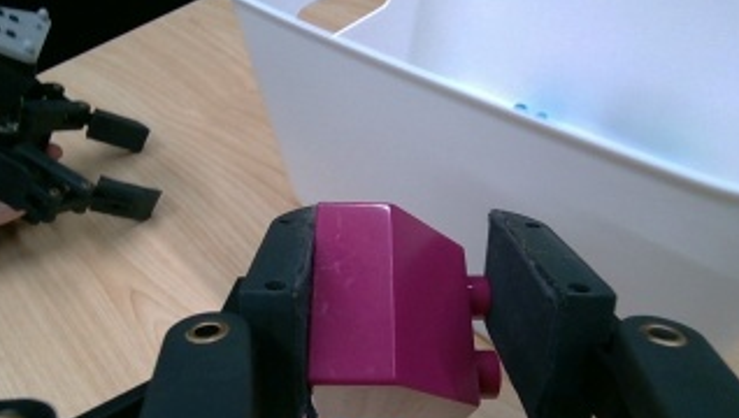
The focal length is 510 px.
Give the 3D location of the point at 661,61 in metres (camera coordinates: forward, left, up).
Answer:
(0.283, -0.161, 0.081)

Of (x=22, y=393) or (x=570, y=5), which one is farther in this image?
(x=570, y=5)

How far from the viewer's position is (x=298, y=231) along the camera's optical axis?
9.3 cm

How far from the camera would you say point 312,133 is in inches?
9.62

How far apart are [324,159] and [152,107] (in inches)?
10.08

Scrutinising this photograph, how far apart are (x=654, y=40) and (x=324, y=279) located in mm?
272

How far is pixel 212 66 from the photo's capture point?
1.568ft

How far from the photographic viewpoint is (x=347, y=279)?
0.088m

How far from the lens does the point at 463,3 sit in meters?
0.345

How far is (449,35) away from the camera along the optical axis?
363 mm

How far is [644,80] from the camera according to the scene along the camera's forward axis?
29.4cm

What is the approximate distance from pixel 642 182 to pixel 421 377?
3.35 inches

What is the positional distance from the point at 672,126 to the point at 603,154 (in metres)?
0.204

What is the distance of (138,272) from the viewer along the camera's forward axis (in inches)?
12.25

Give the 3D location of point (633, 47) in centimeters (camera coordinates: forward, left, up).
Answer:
(29.0, -14.9, 9.1)

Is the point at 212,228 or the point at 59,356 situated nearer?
the point at 59,356

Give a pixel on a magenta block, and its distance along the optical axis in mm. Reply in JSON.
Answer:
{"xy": [396, 310], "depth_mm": 85}

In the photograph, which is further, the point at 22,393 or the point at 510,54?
the point at 510,54
